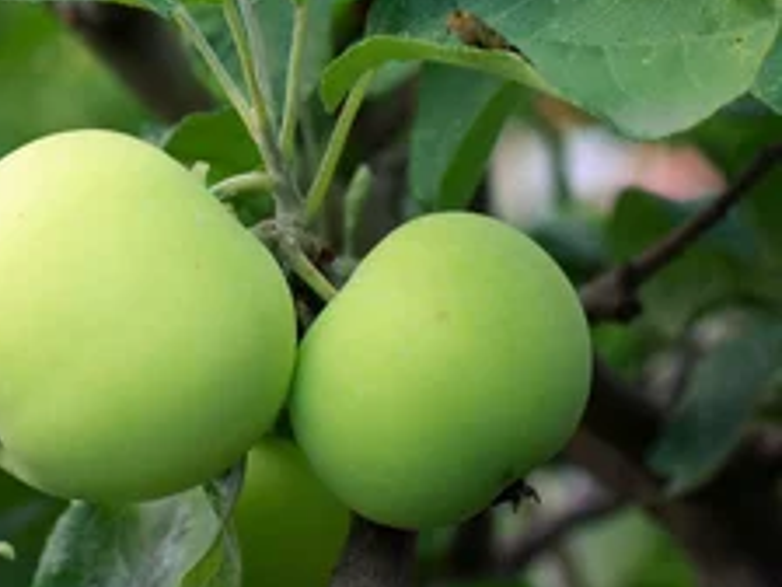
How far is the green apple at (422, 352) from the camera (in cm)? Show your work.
Endpoints: (440, 213), (440, 528)
True size: about 5.4 cm
Size in the image = 528 - 213 = 315 px
Focal length: about 5530 px
Distance from the camera = focal length * true size / size in the image = 5530 * 5.4 / 315 = 94.8 cm
